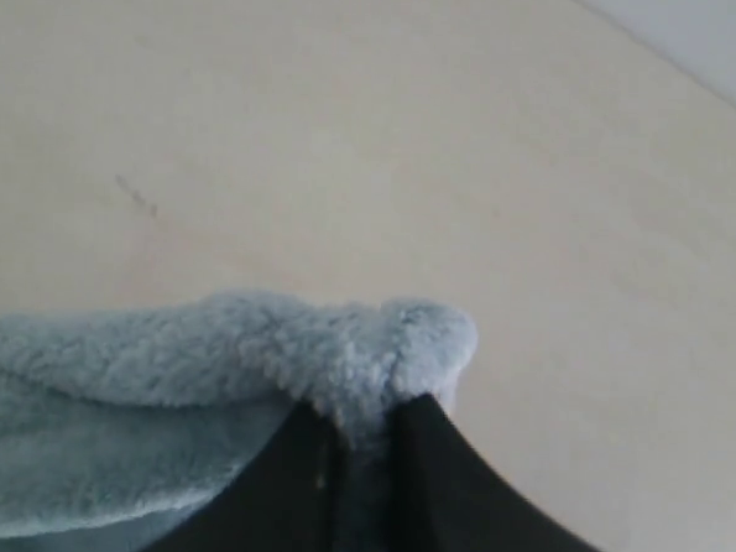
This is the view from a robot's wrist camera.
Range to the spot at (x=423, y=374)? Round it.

Estimated at 10 centimeters.

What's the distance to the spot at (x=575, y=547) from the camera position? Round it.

Looks like 6 centimeters.

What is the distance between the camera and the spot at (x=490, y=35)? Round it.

Maybe 35 centimeters.

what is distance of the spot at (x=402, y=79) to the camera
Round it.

About 33 centimeters.

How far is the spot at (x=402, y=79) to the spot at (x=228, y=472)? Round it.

It's about 24 centimeters.

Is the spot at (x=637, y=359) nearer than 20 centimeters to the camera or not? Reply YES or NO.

NO

